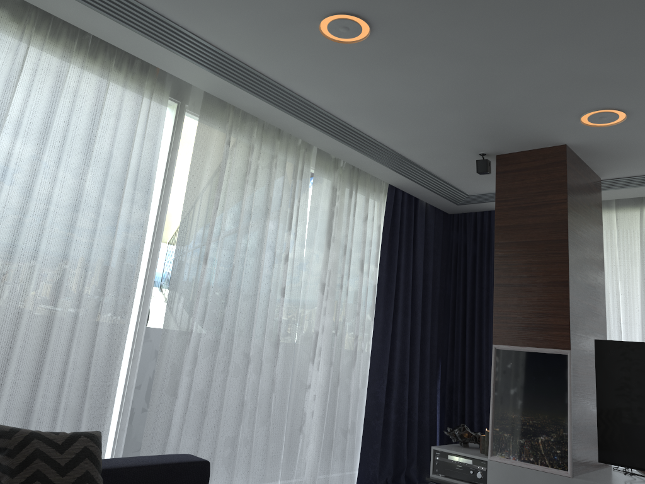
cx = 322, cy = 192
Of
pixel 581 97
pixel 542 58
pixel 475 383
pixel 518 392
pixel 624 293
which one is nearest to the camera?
pixel 542 58

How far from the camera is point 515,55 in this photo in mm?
2770

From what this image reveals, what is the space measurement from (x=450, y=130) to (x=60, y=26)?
2429mm

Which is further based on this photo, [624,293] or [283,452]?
[624,293]

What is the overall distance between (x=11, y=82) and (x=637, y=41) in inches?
117

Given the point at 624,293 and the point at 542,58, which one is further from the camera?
the point at 624,293

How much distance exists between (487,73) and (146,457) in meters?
2.52

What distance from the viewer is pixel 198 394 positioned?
334 cm

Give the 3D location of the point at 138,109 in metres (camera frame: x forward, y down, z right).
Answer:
(3.23, -0.48, -1.07)

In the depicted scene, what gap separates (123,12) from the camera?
276 centimetres

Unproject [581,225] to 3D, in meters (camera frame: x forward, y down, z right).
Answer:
(3.81, 0.23, 1.77)

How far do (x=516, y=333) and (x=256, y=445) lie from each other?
185 centimetres

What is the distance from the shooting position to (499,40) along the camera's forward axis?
266cm

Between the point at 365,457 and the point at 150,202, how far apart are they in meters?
2.72

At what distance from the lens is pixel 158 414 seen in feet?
10.3

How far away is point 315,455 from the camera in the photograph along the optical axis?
4.00 meters

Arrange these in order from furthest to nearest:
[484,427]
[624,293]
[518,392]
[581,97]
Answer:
[624,293]
[484,427]
[518,392]
[581,97]

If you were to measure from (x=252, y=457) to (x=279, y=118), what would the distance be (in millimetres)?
2232

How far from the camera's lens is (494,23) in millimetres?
2534

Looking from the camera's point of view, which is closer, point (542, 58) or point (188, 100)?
point (542, 58)

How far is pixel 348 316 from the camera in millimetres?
4505

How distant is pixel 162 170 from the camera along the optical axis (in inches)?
137

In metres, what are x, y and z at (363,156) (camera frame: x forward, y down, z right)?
(4.39, -0.28, 0.33)
